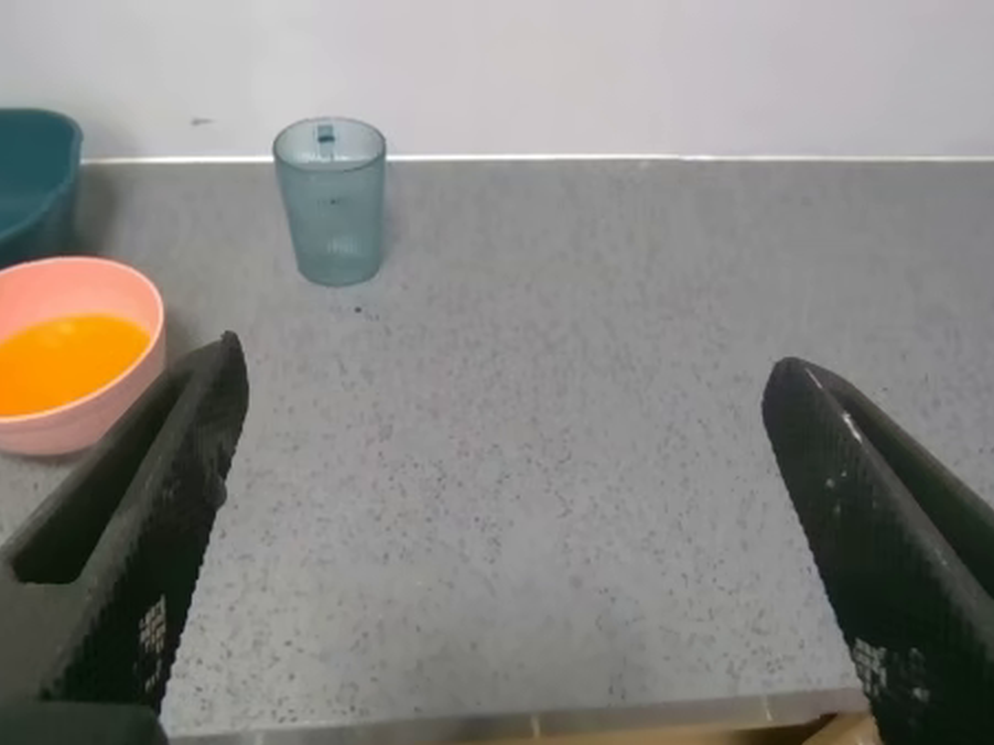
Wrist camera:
(1) Looking through the camera, which side of the cup does the liquid not sit on, left or right?
Solution: Right
(2) For someone standing opposite the camera and facing it, is the liquid to their right or left of the cup?
Solution: Right
(3) Trimming the image upward from its lower edge, which of the cup or the liquid is the last to be trimmed off?
Solution: The cup
